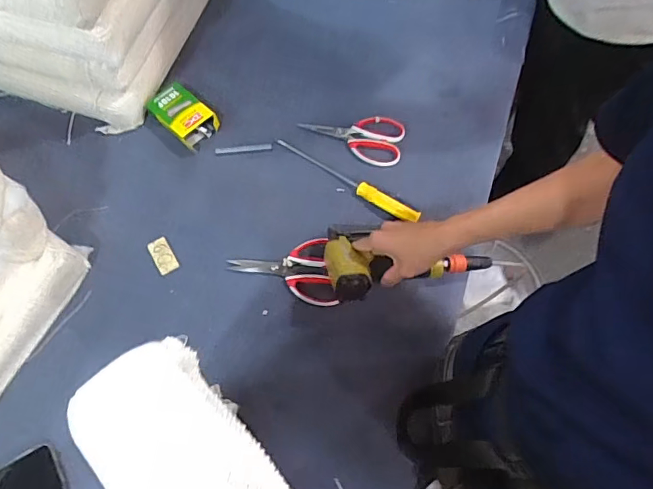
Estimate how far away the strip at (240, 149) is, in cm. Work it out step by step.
Edge pixels: (214, 152), (272, 147)
Physical size across the line of sight ~ 10.6 cm
Apparent size = sqrt((272 - 214)**2 + (152 - 147)**2) = 58 px
Focal length ~ 470 px
Distance = focal length * physical size / apparent size = 470 * 10.6 / 58 = 85.9 cm
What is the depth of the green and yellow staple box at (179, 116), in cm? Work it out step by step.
Edge pixels: (159, 92), (210, 137)
Physical size across the line of sight ~ 12.5 cm
Apparent size = sqrt((210 - 159)**2 + (137 - 92)**2) = 68 px
Distance = focal length * physical size / apparent size = 470 * 12.5 / 68 = 86.4 cm
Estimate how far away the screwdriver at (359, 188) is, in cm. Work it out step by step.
Edge pixels: (275, 142), (418, 221)
Physical size across the line of sight ~ 28.1 cm
Apparent size = sqrt((418 - 275)**2 + (221 - 142)**2) = 163 px
Distance = focal length * physical size / apparent size = 470 * 28.1 / 163 = 81.0 cm
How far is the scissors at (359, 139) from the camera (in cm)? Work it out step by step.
Edge pixels: (299, 127), (405, 127)
Physical size across the line of sight ~ 19.5 cm
Apparent size = 405 - 299 = 106 px
Distance = focal length * physical size / apparent size = 470 * 19.5 / 106 = 86.5 cm
